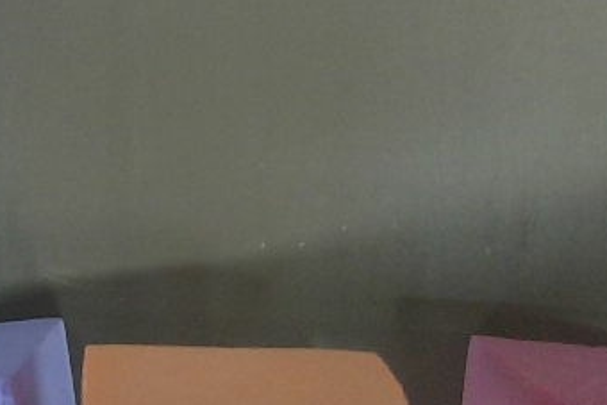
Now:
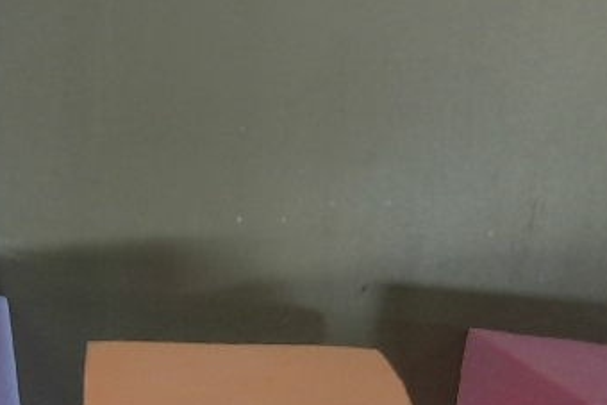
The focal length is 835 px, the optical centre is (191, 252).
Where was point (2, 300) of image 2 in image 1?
[59, 322]
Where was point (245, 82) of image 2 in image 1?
[264, 126]
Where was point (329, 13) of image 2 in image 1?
[336, 63]
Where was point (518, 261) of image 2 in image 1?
[513, 274]
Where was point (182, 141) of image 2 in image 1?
[211, 179]
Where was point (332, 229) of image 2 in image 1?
[346, 251]
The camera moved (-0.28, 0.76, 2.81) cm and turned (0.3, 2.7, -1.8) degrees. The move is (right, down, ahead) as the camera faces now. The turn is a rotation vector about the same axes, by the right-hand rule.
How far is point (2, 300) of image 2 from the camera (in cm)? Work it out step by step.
Match in image 1: (59, 322)
Lens distortion: small
Corrected for the turn = (59, 322) rotated by (-0.3, -2.7, 1.8) degrees = (16, 322)
Shift in y = 322 - 300 = 22 px
Pixels from centre = 322 - 252 = 70 px
Depth = (focal length · move down - pixels from centre · move ahead) / shift = (835 · 0.76 - 70 · 2.81) / 22 = (634.6 - 196.7) / 22 = 437.9 / 22 = 19.9 cm
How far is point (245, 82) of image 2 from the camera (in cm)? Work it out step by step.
Match in image 1: (264, 126)
Lens distortion: small
Corrected for the turn = (264, 126) rotated by (-0.3, -2.7, 1.8) degrees = (228, 133)
Shift in y = 133 - 82 = 51 px
Pixels from centre = 133 - 252 = -119 px
Depth = (focal length · move down - pixels from centre · move ahead) / shift = (835 · 0.76 - (-119) · 2.81) / 51 = (634.6 - (-334.39)) / 51 = 968.99 / 51 = 19.0 cm
